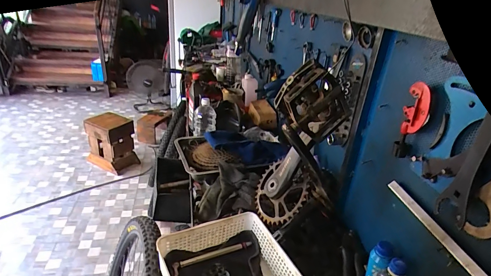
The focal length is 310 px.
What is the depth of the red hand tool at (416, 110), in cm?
58.0
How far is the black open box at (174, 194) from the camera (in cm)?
134.1
